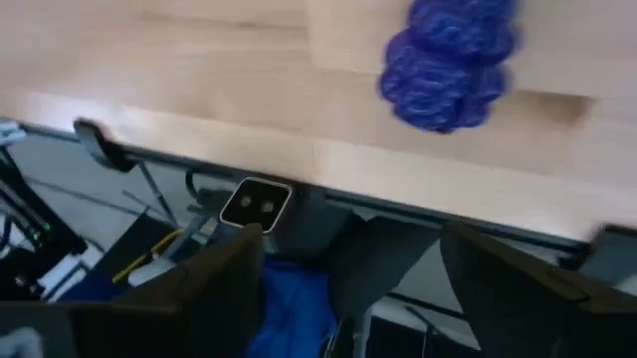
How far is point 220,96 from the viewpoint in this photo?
0.213 meters

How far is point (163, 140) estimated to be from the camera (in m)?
0.271

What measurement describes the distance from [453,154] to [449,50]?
86 millimetres

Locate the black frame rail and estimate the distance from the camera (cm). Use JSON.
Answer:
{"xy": [388, 208], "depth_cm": 23.1}

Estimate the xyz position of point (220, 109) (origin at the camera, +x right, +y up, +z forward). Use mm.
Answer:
(-68, 50, 221)

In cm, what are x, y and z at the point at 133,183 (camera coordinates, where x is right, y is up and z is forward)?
(-115.0, -1.1, 197.4)

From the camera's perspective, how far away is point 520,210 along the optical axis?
19.3 centimetres

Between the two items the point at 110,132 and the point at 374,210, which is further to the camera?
the point at 110,132

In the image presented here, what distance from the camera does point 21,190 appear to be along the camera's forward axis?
0.468m

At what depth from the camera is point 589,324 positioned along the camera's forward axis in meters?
0.053

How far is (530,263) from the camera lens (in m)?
0.072

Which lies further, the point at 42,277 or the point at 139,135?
the point at 42,277

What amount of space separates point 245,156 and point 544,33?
19.5 cm

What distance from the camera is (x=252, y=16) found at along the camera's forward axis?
0.165 metres

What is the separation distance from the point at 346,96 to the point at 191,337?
0.483 feet

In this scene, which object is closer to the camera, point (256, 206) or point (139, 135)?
point (256, 206)

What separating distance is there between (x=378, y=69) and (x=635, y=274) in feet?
0.639

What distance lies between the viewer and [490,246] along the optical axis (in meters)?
0.083
